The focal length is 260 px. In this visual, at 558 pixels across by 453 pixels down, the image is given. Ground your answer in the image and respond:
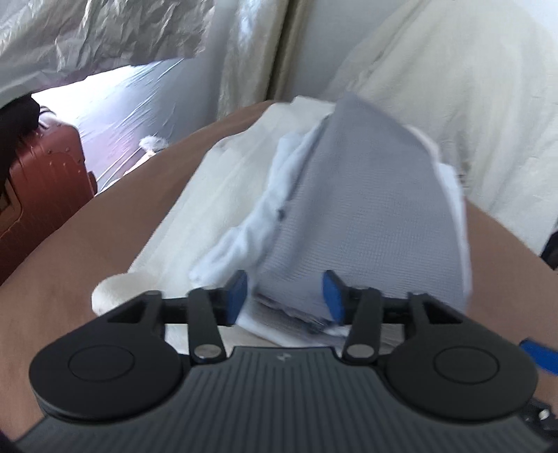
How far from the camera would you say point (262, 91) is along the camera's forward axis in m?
0.877

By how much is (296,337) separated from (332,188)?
0.130 m

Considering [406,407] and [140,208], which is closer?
[406,407]

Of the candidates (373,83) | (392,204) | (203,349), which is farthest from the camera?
(373,83)

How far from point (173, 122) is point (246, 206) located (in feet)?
2.416

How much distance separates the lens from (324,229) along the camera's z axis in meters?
0.206

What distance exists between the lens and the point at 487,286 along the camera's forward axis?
0.314 m

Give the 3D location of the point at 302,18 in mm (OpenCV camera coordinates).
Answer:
(92, -786, 794)

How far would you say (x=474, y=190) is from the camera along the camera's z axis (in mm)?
578

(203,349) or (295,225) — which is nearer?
(203,349)

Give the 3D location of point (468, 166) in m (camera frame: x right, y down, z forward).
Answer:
(0.525, -0.150, 0.574)

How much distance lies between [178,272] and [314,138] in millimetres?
195

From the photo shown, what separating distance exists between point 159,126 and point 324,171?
0.732 m

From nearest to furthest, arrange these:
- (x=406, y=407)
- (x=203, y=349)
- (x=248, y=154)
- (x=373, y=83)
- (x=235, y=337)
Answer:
1. (x=406, y=407)
2. (x=203, y=349)
3. (x=235, y=337)
4. (x=248, y=154)
5. (x=373, y=83)

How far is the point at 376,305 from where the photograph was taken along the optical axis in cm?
8.4

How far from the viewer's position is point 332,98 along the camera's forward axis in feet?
2.665

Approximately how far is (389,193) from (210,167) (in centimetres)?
18.2

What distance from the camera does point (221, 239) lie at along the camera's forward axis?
0.208 m

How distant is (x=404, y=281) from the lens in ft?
0.587

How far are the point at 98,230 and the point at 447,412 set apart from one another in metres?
0.282

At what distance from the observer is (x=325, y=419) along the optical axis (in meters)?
0.041

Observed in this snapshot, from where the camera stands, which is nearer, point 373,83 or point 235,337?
point 235,337

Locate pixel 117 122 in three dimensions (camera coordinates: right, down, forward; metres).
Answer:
(-0.454, -0.278, 0.598)
